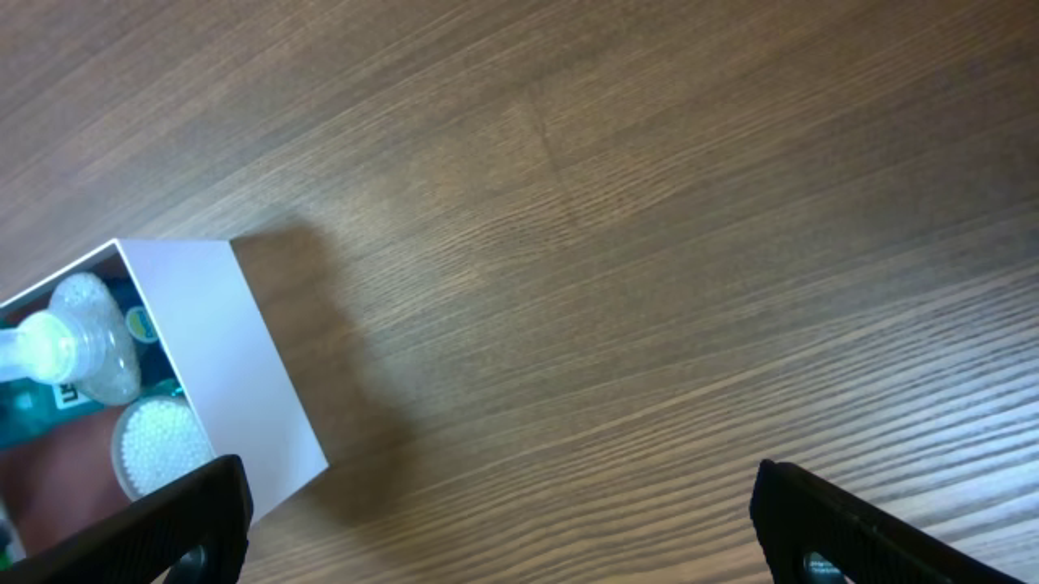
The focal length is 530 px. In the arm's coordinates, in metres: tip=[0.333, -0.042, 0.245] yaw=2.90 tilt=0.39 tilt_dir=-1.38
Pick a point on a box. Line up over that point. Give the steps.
Box: at (185, 273)
Spot straight below the gripper: (582, 315)
Offset right in the image ≈ -0.261 m
Offset up in the image ≈ 0.026 m
Image right, in the arm's axes = (cos(yaw), sin(yaw)) = (cos(2.90), sin(2.90)) = (-0.971, 0.239)
Image up, in the arm's axes = (-sin(yaw), cos(yaw)) = (-0.239, -0.971)
Move = offset right × image right + offset up × image up = -0.261 × (-0.971, 0.239) + 0.026 × (-0.239, -0.971) = (0.247, -0.088) m
New position = tip + move = (0.333, -0.042) + (0.247, -0.088) = (0.580, -0.130) m
Distance to move = √(0.247² + (-0.088)²) = 0.262 m
Lined up already (within 0.02 m)? 0.262 ≥ 0.02, so no
